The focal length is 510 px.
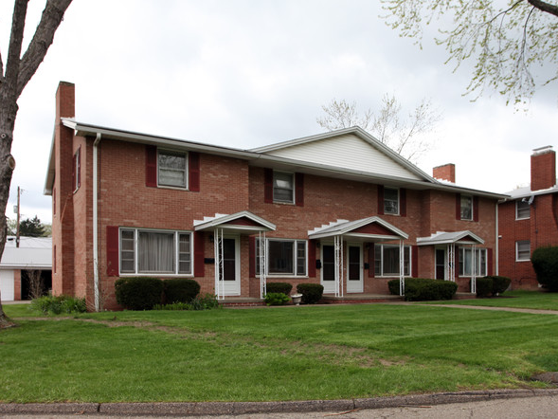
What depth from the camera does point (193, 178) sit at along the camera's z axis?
684 inches

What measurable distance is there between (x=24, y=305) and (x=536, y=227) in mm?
27815

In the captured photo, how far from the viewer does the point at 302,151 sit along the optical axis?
800 inches

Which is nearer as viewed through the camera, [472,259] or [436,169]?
[472,259]

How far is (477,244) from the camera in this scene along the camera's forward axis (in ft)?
80.7

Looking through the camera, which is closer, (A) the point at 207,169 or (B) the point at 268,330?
(B) the point at 268,330

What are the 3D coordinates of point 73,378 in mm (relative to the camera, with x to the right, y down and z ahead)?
(-2624, 2159, 6573)

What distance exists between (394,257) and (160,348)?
16.3 m

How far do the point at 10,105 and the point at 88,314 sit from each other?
5633 mm

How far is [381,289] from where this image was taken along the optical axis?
73.5ft

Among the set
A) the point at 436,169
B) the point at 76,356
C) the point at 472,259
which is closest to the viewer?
the point at 76,356

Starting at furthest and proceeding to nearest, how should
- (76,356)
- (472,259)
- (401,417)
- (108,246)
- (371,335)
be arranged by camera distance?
(472,259) > (108,246) > (371,335) > (76,356) > (401,417)

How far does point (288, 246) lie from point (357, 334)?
403 inches

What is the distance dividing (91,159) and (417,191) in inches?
594

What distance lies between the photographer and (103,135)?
15.5 metres

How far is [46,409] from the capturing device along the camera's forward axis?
5.55m

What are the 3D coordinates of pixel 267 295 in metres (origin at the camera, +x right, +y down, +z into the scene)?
(-0.39, 2.98, 17.82)

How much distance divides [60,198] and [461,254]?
60.5 feet

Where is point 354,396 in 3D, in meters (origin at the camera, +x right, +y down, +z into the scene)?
(0.88, 2.17, 5.95)

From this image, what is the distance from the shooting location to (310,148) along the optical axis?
20568 mm

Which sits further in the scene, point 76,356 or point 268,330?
point 268,330

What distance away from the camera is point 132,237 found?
16.2 meters

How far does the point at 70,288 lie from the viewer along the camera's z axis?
57.1ft
